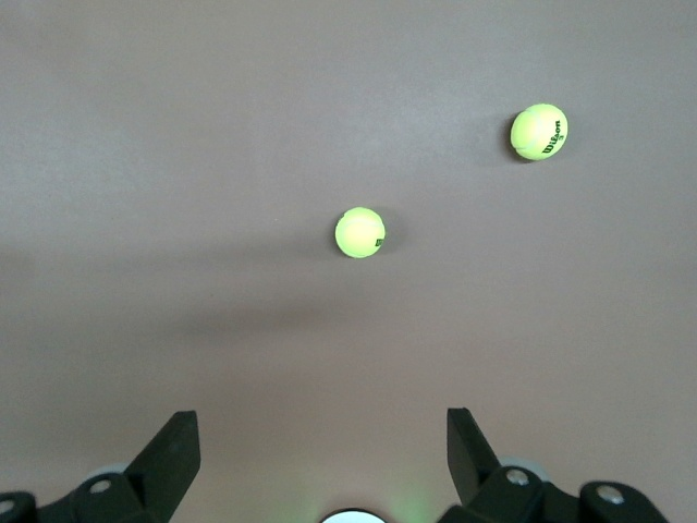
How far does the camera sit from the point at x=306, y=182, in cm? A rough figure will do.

60 centimeters.

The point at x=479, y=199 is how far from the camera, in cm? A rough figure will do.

60 centimeters.

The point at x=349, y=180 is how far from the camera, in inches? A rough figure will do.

23 inches.

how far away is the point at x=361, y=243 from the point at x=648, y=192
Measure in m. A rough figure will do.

0.41 meters.

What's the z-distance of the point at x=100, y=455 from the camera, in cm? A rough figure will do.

69 centimeters.

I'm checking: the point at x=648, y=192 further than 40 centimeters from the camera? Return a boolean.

True

